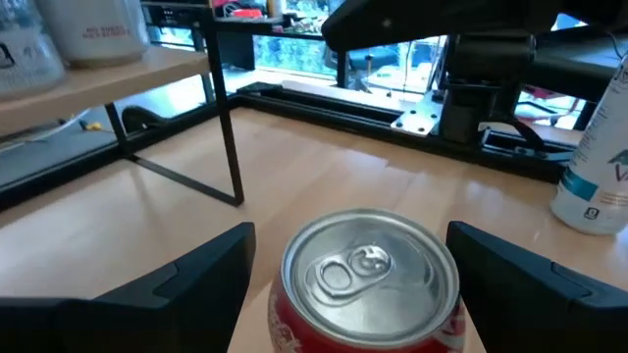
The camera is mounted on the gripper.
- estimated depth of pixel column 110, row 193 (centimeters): 35
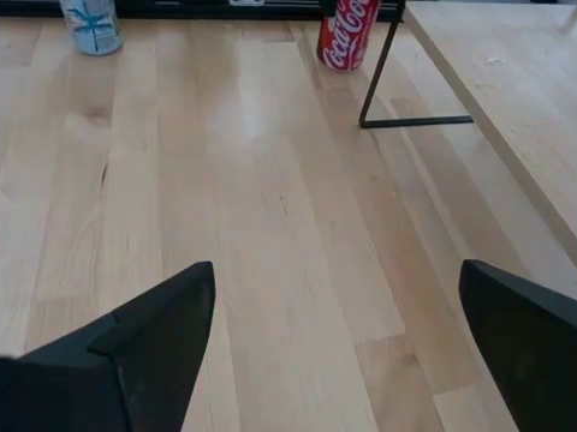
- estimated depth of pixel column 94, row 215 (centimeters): 35
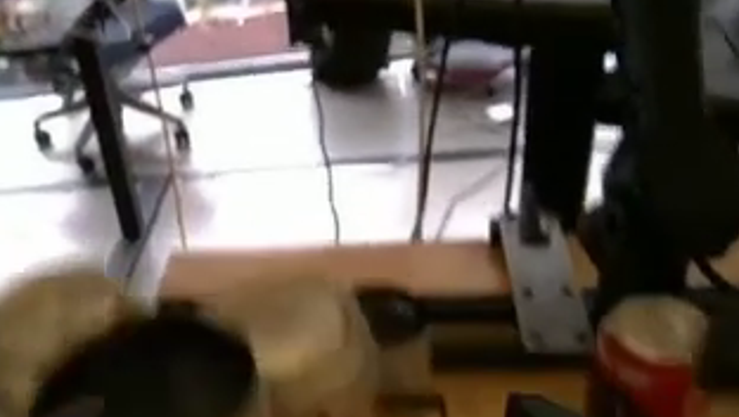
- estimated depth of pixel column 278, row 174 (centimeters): 266
